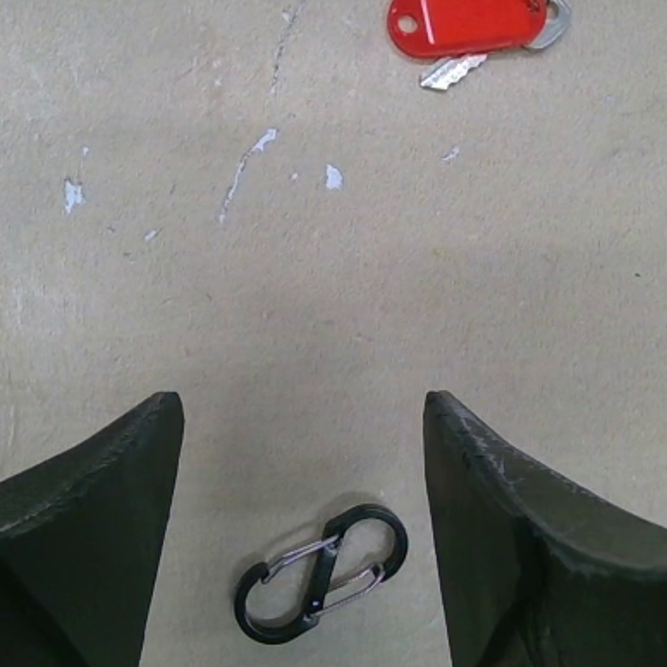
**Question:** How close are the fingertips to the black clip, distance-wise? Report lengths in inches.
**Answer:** ~2.4 inches

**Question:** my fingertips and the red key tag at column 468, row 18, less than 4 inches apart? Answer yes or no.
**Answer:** No

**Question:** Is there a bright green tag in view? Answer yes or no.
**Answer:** No

